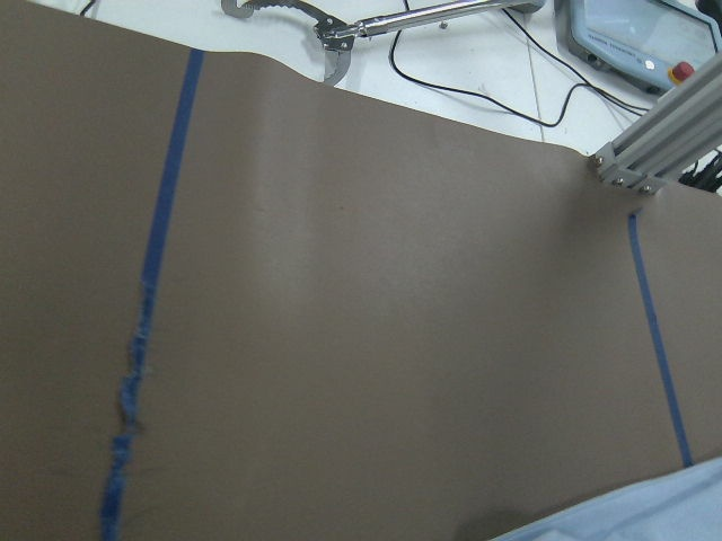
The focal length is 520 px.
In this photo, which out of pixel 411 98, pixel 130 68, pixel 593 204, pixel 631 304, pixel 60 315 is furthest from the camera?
pixel 411 98

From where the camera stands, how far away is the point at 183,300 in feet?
1.06

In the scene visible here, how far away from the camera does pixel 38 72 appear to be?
0.35 meters

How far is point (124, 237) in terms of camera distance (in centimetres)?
32.7

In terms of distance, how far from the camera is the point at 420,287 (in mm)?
383

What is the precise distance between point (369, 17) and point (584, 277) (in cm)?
41.9

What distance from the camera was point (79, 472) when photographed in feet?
0.88

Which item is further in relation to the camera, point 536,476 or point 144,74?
point 144,74

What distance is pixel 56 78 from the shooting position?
0.36 m

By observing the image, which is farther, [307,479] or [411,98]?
[411,98]

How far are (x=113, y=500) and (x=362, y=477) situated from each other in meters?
0.14

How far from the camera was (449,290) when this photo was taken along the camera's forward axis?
39.1 cm

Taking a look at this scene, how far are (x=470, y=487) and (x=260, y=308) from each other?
17.6 centimetres

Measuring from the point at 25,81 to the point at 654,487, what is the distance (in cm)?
52.0

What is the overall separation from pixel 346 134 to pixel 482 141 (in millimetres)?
129

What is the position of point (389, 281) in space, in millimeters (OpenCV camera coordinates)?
(20, 6, 377)

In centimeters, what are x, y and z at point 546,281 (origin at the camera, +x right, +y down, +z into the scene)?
(15.0, 0.6, 42.5)

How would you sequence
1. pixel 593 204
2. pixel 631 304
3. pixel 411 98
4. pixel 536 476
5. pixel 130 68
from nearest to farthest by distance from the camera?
pixel 536 476
pixel 130 68
pixel 631 304
pixel 593 204
pixel 411 98

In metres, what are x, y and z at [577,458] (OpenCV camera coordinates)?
(0.150, 0.129, 0.366)

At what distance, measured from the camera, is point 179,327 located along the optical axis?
316 millimetres

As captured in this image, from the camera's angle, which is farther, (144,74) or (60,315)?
(144,74)

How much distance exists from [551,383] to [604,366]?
0.180 feet

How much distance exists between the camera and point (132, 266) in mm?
322
